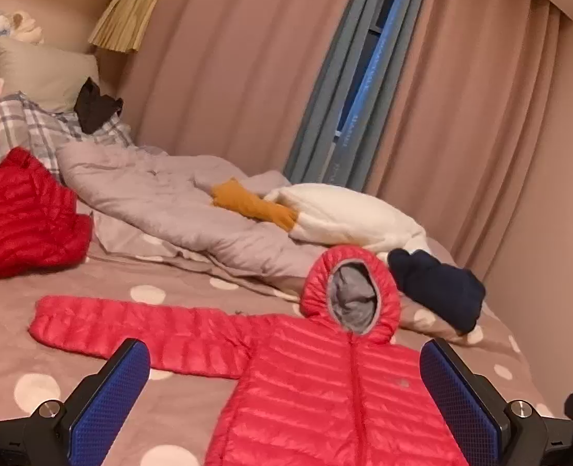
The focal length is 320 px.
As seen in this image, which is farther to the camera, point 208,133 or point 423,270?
point 208,133

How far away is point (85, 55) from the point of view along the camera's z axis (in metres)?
1.166

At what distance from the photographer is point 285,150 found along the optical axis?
148.0 cm

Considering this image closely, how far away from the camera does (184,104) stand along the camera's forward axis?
1.462 metres

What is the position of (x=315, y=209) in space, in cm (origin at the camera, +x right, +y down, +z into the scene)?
(8.3, -6.6, 91.1)

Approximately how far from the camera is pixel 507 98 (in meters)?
1.256

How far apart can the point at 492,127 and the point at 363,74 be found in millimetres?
708

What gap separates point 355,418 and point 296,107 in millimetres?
1329

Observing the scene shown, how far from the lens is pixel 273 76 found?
1399 mm

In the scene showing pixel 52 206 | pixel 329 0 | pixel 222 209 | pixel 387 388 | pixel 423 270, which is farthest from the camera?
pixel 329 0

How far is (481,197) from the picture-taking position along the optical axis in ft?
4.781

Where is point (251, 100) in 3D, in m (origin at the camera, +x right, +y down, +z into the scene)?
(-0.166, -0.636, 1.444)

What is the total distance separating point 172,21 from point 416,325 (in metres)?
1.715

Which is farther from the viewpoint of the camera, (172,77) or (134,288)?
(172,77)

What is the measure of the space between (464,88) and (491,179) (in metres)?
0.492

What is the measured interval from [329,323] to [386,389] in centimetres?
19.2

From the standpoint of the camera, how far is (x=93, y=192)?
2.578 feet

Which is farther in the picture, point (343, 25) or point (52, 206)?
point (343, 25)

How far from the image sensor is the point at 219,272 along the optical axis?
2.350ft

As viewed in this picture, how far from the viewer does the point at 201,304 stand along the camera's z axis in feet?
1.935

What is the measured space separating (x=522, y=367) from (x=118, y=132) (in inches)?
68.14

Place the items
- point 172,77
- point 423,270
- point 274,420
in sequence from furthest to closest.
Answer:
point 172,77 > point 423,270 > point 274,420

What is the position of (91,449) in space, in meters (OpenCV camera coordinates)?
(-0.052, 0.056, 0.058)
